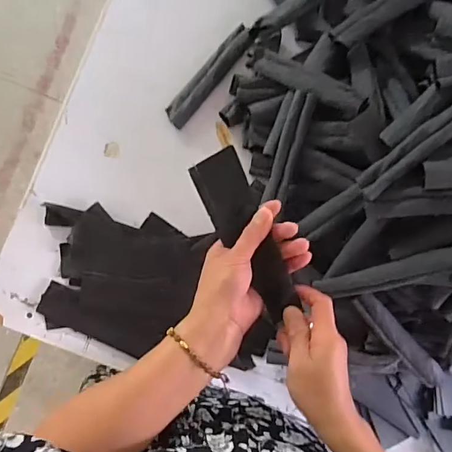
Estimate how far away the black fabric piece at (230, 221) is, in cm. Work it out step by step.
Edges: (209, 157), (281, 321)
Real span ~ 18.4 cm
Span in the image = sqrt((281 - 209)**2 + (321 - 157)**2) = 179 px
Focal length ~ 440 px
Distance from the camera = focal length * real span / span in the image = 440 * 18.4 / 179 = 45.2 cm
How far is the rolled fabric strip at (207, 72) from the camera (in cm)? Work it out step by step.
Edges: (249, 28), (170, 122)
Real span ~ 18.6 cm
Span in the image = sqrt((249 - 170)**2 + (122 - 28)**2) = 123 px
Distance from the camera = focal length * real span / span in the image = 440 * 18.6 / 123 = 66.5 cm
